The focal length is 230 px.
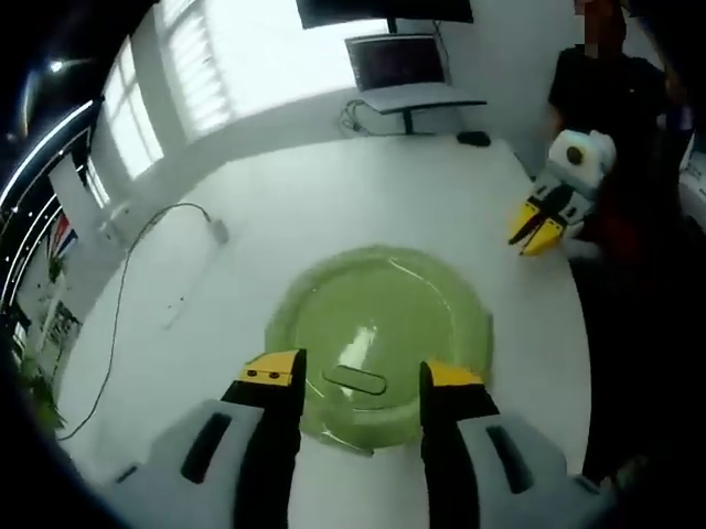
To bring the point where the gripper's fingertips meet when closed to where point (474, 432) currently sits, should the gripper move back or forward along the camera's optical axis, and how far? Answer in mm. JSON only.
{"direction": "back", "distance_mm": 77}

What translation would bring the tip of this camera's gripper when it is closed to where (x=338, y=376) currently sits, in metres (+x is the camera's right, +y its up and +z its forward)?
(-0.013, -0.029, 0.013)

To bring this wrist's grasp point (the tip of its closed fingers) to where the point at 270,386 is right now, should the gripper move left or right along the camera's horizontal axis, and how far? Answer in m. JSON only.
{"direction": "left", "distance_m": 0.032}

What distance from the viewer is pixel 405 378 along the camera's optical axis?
0.422 ft

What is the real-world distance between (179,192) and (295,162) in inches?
87.64

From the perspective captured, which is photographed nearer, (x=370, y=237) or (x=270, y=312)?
(x=270, y=312)

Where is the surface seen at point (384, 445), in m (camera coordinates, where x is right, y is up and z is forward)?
(0.013, -0.110, 0.101)

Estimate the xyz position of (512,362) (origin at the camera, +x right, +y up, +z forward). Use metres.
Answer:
(0.148, -0.105, 0.176)

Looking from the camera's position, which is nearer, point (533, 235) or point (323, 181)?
point (533, 235)

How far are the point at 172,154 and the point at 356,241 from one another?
2.466 metres

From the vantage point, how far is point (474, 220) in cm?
32.9

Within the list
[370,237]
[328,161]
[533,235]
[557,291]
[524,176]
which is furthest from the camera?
[328,161]

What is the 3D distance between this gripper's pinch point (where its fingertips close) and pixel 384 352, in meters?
0.031

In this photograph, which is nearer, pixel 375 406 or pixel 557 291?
pixel 375 406

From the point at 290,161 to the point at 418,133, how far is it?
42.9 centimetres

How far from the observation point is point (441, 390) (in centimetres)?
7.7

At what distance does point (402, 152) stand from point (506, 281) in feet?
1.491

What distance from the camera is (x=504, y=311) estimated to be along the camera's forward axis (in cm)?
21.7

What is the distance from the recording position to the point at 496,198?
36.0 cm

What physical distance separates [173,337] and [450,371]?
1.272ft

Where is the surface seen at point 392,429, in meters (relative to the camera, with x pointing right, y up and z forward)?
(0.018, -0.101, 0.107)

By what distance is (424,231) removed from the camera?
13.06 inches

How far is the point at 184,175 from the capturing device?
175.3cm

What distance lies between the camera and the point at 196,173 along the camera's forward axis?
1.698 meters

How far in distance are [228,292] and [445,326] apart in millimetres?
309

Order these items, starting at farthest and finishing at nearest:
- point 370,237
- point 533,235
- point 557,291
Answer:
point 370,237 → point 557,291 → point 533,235

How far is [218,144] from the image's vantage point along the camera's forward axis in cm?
142.4
